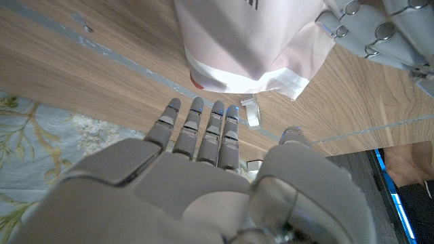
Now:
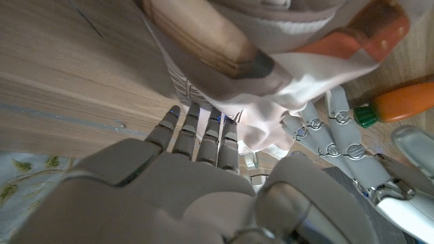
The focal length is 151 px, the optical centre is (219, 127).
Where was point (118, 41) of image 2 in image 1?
out of view
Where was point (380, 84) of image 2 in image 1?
out of view
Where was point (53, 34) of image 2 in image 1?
out of view
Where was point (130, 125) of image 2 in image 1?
[99, 33]
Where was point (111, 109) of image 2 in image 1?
out of view
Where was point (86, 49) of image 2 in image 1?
out of view
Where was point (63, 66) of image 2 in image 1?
out of view
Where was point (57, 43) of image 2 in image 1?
out of view
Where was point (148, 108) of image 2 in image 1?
out of view
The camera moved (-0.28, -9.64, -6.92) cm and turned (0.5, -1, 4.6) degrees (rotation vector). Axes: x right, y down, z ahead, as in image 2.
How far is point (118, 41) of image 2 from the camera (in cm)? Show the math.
Same point in image 1: out of view, so can't triangulate
Estimated depth ≈ 13.3 cm
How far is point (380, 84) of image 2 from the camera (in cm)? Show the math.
Same point in image 1: out of view, so can't triangulate
Estimated depth ≈ 20.0 cm
